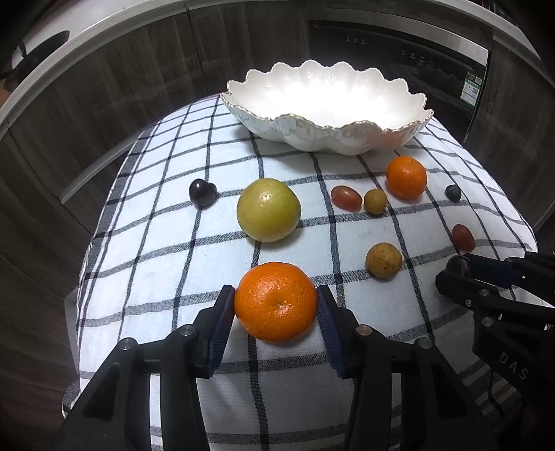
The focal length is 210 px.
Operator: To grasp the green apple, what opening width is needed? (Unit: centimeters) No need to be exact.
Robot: 5 centimetres
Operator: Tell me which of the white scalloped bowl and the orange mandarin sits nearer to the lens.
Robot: The orange mandarin
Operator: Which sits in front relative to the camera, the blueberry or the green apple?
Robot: The green apple
